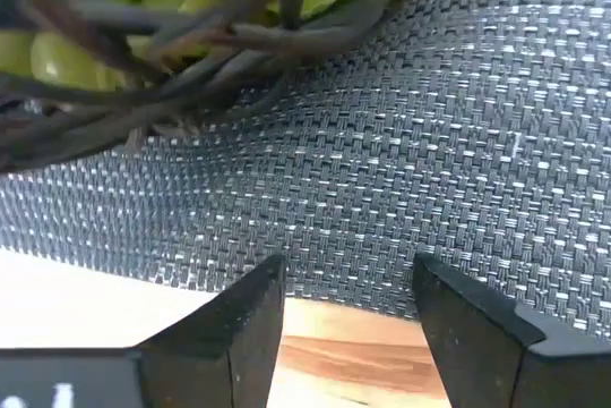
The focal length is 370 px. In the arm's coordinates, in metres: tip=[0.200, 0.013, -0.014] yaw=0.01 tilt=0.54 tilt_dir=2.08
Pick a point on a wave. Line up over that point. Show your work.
Wave: at (299, 147)
Going straight down, the gripper lands at: (357, 267)
Error right in the picture ≈ -0.020 m
Error up in the picture ≈ 0.039 m
Picture right, in the arm's axes = (cos(yaw), sin(yaw)) = (cos(0.01), sin(0.01)) = (1.000, 0.010)
Picture up, in the arm's axes = (-sin(yaw), cos(yaw)) = (-0.010, 1.000)
Move = error right × picture right + error up × picture up = -0.020 × (1.000, 0.010) + 0.039 × (-0.010, 1.000) = (-0.020, 0.039) m
New position = tip + move = (0.200, 0.013) + (-0.020, 0.039) = (0.180, 0.052) m
Distance to move = √((-0.020)² + 0.039²) = 0.044 m
Lined up before moving (within 0.02 m)? 0.044 ≥ 0.02, so no
